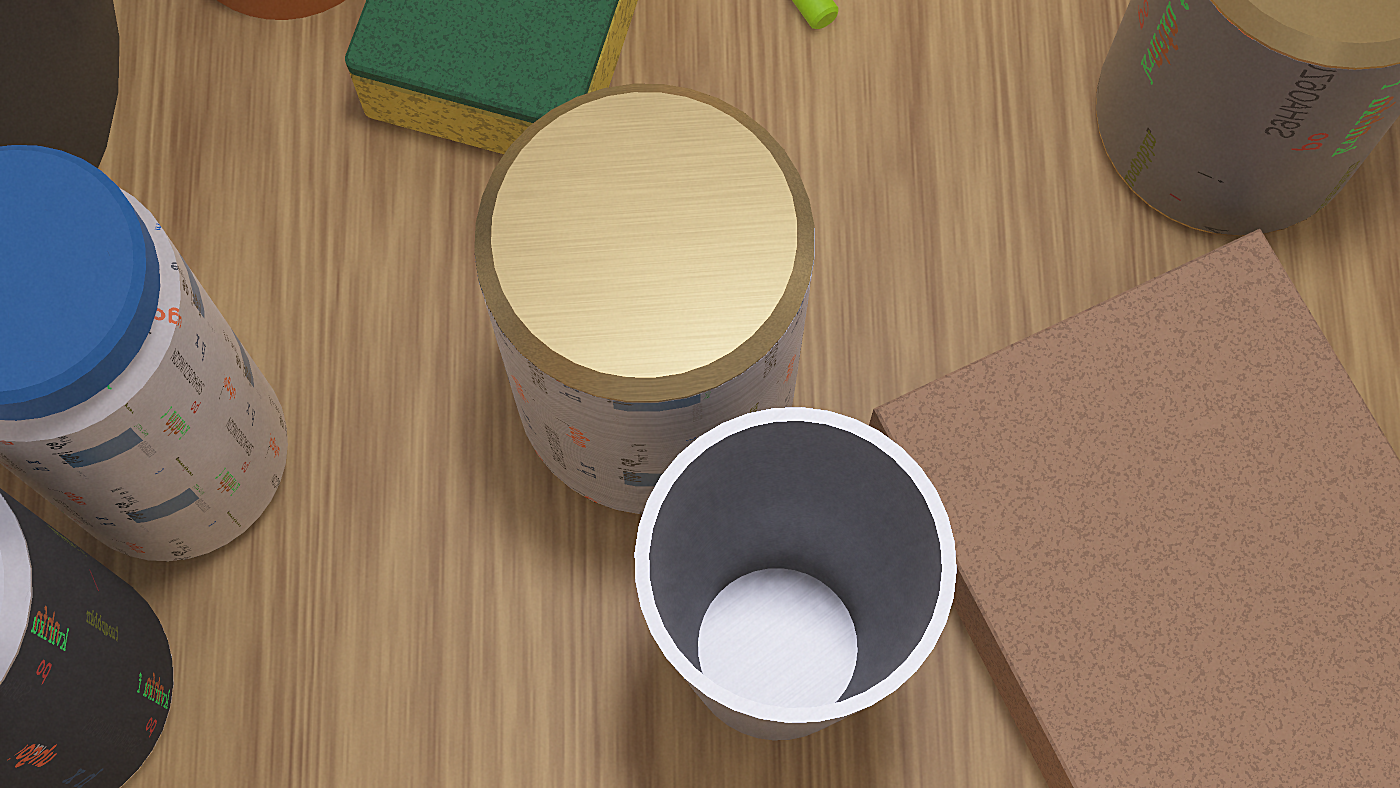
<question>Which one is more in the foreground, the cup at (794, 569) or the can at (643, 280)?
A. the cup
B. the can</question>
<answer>B.</answer>
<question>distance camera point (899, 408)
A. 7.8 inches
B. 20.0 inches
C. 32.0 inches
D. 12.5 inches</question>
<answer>B.</answer>
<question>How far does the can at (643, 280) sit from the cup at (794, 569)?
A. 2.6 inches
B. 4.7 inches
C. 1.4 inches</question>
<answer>B.</answer>
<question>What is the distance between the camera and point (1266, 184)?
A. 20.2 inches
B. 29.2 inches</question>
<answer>A.</answer>
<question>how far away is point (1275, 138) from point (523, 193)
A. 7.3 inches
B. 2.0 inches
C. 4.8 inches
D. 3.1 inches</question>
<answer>A.</answer>
